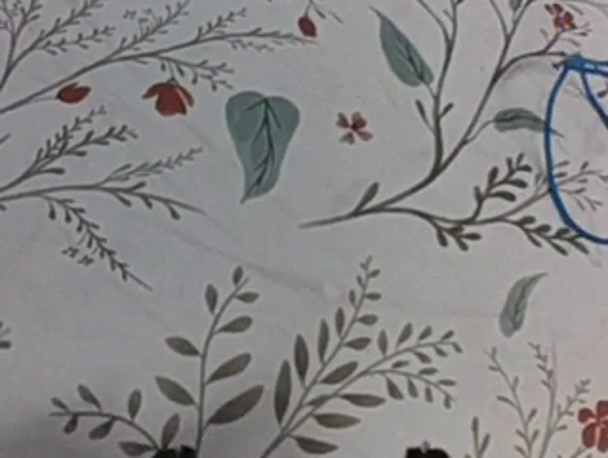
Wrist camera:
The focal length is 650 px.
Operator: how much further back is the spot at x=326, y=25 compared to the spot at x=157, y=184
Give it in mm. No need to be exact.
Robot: Approximately 44 mm
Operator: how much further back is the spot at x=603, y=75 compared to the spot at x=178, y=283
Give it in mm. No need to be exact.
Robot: Approximately 90 mm
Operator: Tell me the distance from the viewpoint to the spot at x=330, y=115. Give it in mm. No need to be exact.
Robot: Approximately 172 mm
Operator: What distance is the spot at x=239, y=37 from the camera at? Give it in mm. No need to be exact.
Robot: Approximately 177 mm
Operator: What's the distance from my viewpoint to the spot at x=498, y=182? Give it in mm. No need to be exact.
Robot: Approximately 180 mm
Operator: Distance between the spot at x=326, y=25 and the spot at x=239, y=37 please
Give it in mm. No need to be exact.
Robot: Approximately 30 mm
